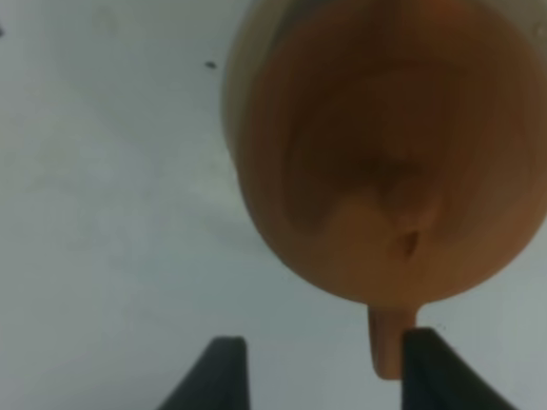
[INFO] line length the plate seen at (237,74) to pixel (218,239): 7 cm
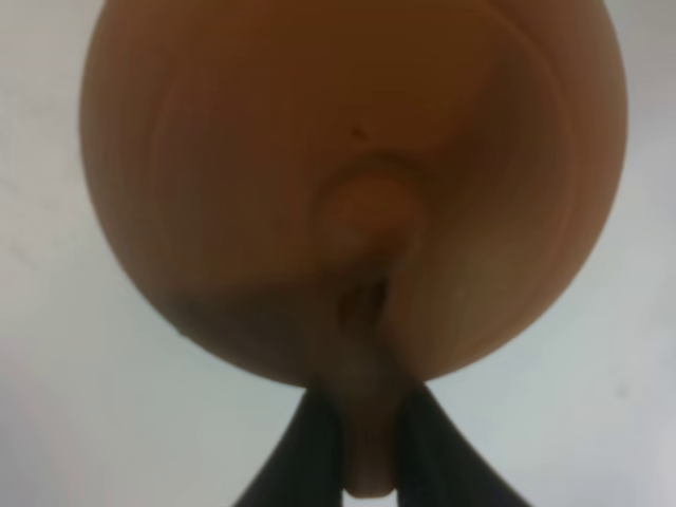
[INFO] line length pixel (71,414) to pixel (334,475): 19 cm
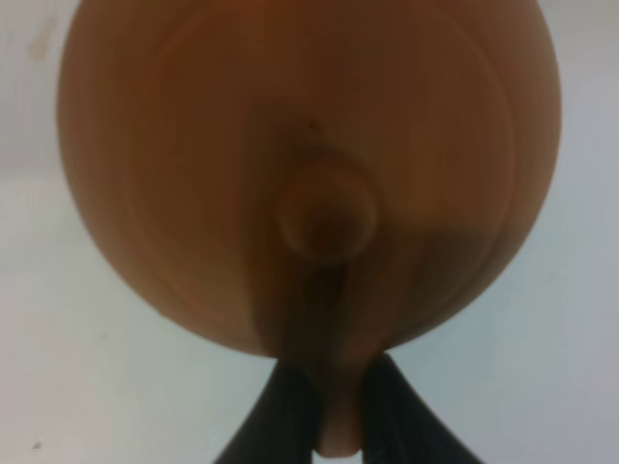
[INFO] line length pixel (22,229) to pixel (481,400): 19 cm
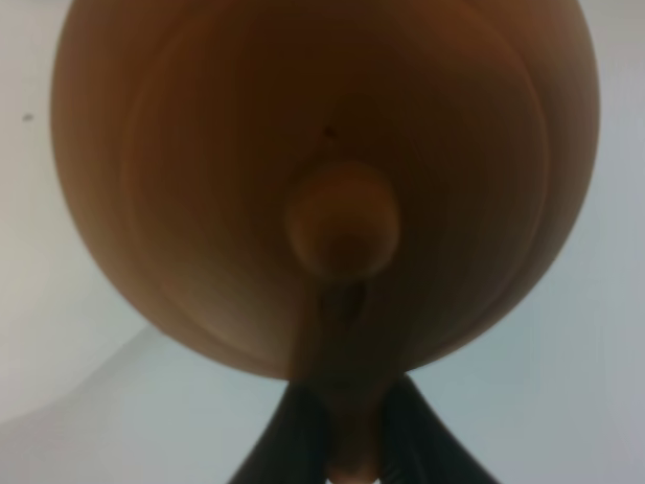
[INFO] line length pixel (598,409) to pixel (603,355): 3 cm
